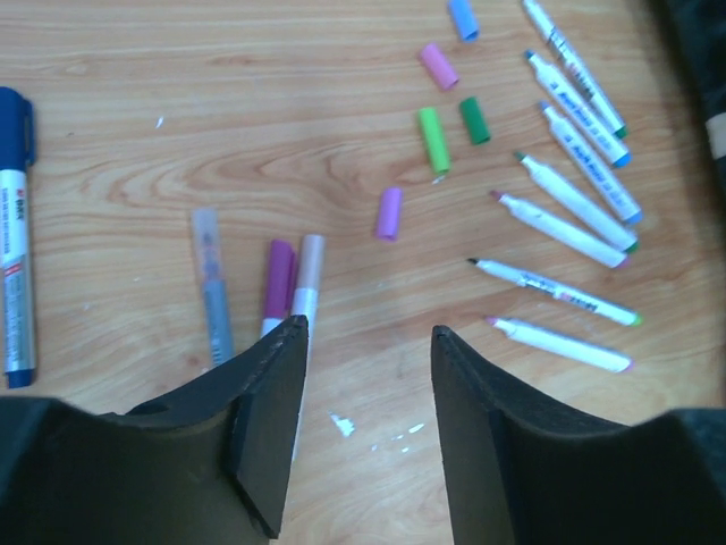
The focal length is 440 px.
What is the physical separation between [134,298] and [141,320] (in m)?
0.01

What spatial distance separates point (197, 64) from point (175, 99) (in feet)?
0.09

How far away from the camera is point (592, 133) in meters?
0.32

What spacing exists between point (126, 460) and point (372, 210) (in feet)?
0.75

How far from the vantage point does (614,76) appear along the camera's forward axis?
13.85 inches

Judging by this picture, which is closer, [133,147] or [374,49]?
[133,147]

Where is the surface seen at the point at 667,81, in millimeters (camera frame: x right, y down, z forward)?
(252, -165, 371)

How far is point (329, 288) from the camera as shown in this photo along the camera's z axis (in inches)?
9.82

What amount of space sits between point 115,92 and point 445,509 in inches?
11.41

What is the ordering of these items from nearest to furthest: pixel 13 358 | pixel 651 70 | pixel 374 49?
pixel 13 358, pixel 374 49, pixel 651 70

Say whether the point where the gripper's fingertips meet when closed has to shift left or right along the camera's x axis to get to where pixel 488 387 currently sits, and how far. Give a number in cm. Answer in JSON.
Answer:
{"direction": "right", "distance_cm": 2.5}

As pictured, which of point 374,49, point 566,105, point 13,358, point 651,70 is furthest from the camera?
point 651,70

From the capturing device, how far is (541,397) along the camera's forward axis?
86 millimetres

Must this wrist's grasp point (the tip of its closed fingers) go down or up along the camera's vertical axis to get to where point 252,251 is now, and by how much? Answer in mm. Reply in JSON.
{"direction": "up", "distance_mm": 32}

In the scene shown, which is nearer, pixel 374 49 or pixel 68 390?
pixel 68 390

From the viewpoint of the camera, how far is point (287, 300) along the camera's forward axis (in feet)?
0.77

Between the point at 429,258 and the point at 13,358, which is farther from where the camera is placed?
the point at 429,258

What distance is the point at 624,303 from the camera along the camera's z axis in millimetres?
312

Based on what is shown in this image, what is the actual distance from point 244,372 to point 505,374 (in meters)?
0.06

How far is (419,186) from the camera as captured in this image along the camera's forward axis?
27.9cm

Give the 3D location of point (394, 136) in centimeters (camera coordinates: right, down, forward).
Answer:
(1.5, -8.8, 28.0)

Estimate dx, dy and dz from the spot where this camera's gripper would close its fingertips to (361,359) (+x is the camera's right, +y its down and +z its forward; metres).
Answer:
(-0.004, 0.028, 0.098)

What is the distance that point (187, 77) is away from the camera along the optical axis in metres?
0.25

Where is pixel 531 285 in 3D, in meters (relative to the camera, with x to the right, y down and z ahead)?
(0.103, 0.006, 0.281)

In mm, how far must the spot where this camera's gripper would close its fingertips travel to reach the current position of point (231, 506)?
81

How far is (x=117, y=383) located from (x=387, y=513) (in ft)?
0.50

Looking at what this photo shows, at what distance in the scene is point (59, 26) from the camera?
23.2 cm
